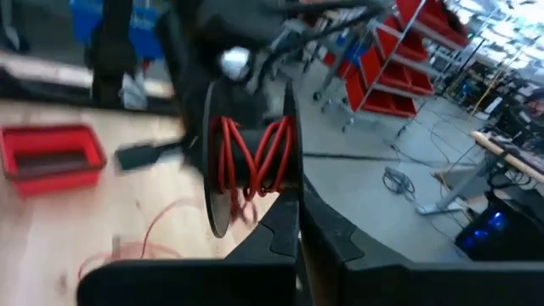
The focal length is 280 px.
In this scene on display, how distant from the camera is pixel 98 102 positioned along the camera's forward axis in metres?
0.581

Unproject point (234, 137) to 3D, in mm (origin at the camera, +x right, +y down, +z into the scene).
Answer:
(-17, -8, 121)

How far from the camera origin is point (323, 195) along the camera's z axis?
6.583 ft

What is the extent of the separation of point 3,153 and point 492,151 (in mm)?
2396

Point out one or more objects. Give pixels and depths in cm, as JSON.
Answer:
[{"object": "black spool", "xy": [252, 157], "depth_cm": 11.9}]

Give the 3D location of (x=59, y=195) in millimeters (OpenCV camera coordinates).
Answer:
(-316, 60, 402)

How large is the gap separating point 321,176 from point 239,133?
2.125 meters

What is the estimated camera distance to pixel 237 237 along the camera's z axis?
1.525ft

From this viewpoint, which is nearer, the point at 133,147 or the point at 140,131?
the point at 133,147

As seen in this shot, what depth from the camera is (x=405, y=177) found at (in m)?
2.738

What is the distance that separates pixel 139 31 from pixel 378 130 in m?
2.924

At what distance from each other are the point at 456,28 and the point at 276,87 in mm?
2065

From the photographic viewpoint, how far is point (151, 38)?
5.820ft

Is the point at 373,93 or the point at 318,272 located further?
the point at 373,93

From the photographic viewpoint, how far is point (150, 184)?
483 millimetres

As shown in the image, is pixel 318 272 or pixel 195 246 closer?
pixel 318 272

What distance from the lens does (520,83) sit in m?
4.213

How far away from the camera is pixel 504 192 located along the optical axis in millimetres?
2048
